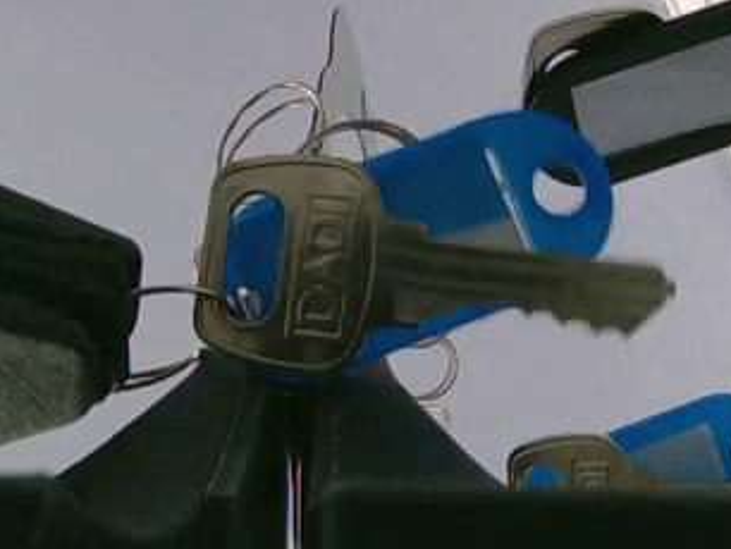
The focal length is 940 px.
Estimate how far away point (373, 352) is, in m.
0.109
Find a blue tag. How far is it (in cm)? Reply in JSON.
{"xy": [462, 180], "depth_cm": 10.9}
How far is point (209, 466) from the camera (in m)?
0.079
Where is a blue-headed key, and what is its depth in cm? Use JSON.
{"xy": [366, 258], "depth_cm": 10.4}
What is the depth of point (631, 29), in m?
0.126
